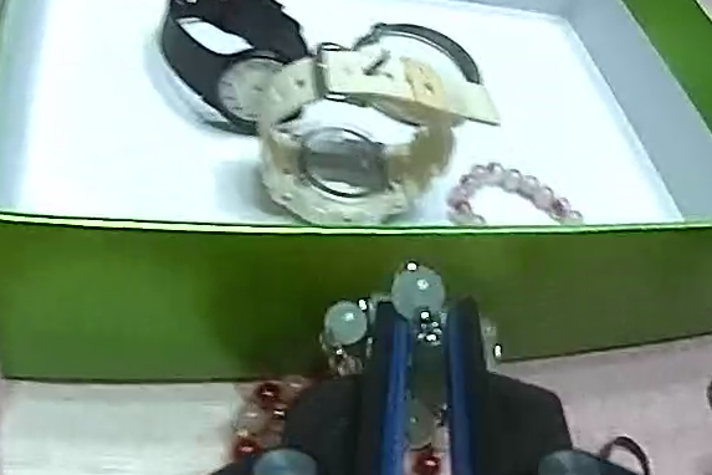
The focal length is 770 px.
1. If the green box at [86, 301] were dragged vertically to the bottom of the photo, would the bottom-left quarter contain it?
yes
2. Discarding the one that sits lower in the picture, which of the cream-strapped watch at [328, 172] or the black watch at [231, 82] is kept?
the black watch
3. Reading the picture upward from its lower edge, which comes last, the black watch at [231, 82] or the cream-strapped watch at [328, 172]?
the black watch
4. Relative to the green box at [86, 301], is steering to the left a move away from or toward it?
toward
